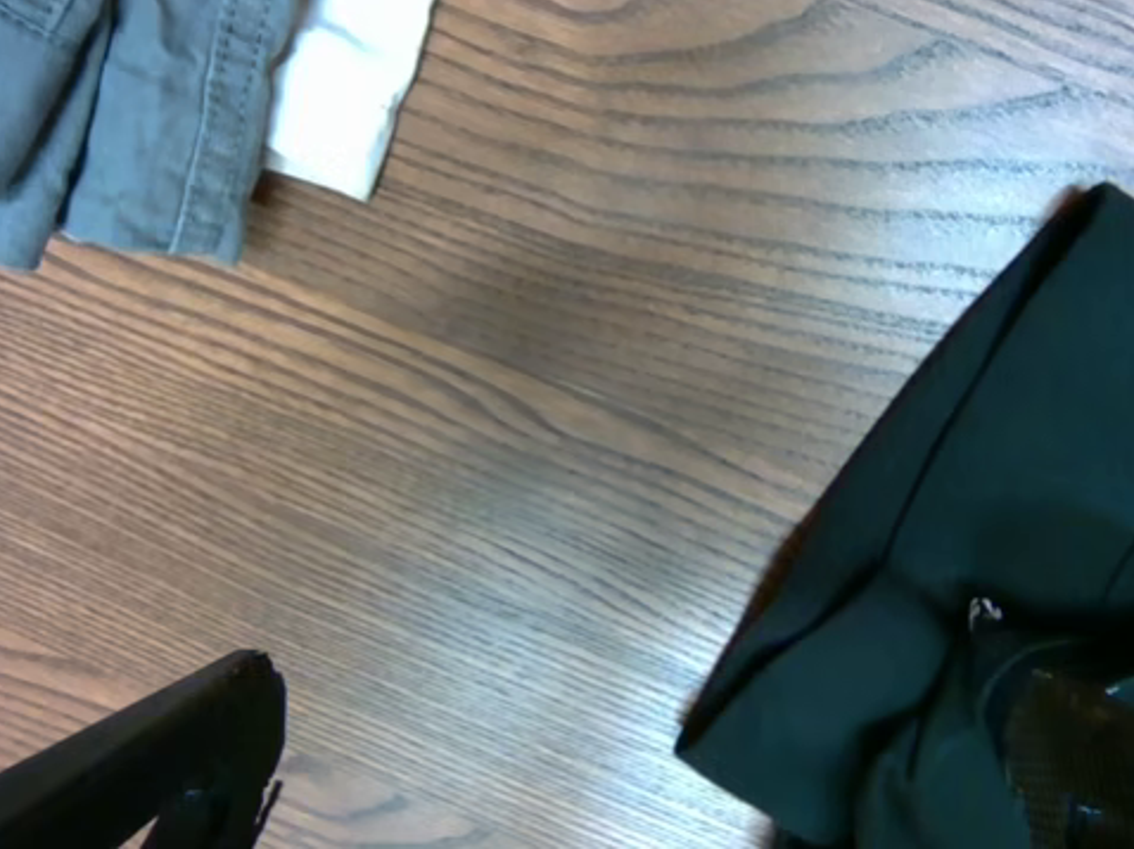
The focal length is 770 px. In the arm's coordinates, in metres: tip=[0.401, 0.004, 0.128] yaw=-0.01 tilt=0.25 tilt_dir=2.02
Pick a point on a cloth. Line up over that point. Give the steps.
Cloth: at (1128, 466)
Spot straight below the gripper: (703, 437)
Offset right in the image ≈ 0.114 m
Offset up in the image ≈ -0.001 m
Image right, in the arm's axes = (cos(yaw), sin(yaw)) = (cos(-0.01), sin(-0.01)) = (1.000, -0.010)
Image up, in the arm's axes = (-sin(yaw), cos(yaw)) = (0.010, 1.000)
Move = offset right · image right + offset up · image up = 0.114 · (1.000, -0.010) + (-0.001) · (0.010, 1.000) = (0.114, -0.002) m
New position = tip + move = (0.401, 0.004) + (0.114, -0.002) = (0.515, 0.002) m
Length of the move = √(0.114² + (-0.002)²) = 0.114 m
Lined up already (within 0.02 m)? 0.114 ≥ 0.02, so no
